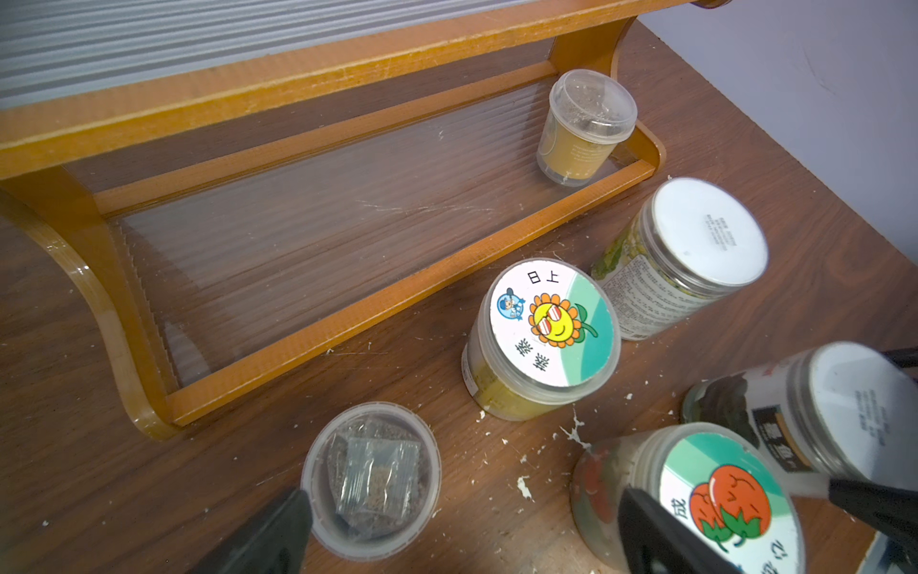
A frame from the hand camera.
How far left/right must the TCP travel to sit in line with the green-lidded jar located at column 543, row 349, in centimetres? 4.7 centimetres right
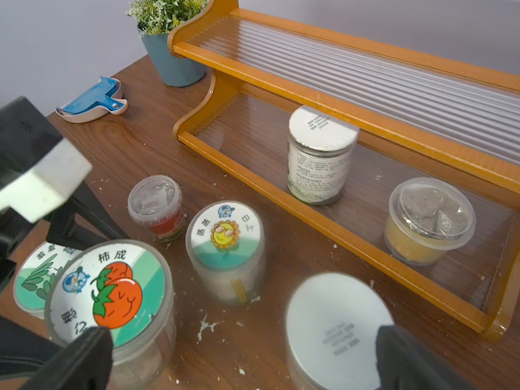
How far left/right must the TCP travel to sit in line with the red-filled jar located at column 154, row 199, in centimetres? 10.6 centimetres left
